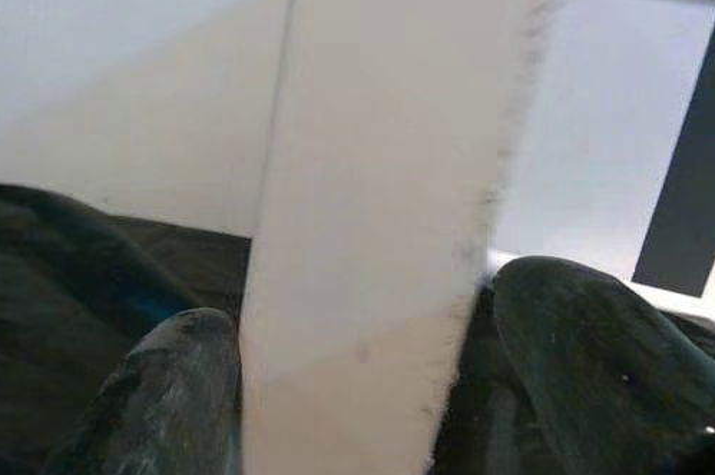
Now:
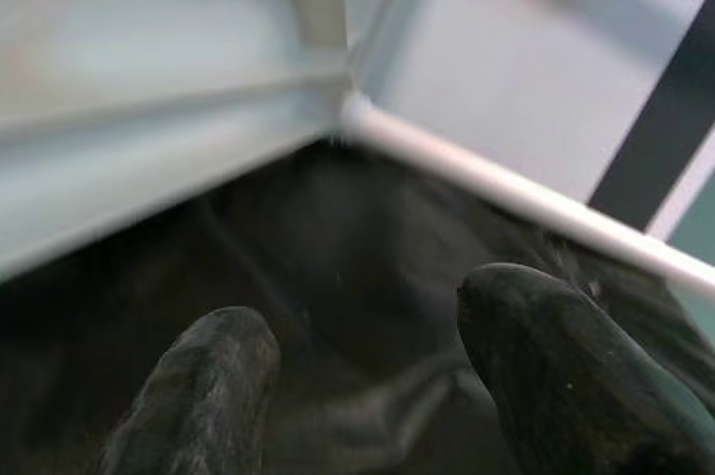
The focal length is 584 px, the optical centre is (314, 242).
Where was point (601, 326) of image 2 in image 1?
on the gripper
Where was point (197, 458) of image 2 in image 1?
on the gripper
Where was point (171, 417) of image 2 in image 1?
on the gripper
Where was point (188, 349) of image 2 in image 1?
on the gripper
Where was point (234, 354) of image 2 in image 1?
on the gripper
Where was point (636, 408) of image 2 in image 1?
on the gripper
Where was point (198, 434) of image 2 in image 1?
on the gripper
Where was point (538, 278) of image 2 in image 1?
on the gripper
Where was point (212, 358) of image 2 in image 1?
on the gripper
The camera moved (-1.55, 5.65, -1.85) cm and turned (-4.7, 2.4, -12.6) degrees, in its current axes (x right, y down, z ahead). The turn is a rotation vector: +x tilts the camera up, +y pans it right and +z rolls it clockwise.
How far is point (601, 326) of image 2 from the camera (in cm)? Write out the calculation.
Same point in image 1: it moves with the camera, so can't triangulate
Depth ≈ 7.1 cm
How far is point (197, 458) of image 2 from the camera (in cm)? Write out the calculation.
Same point in image 1: it moves with the camera, so can't triangulate
Depth ≈ 6.2 cm
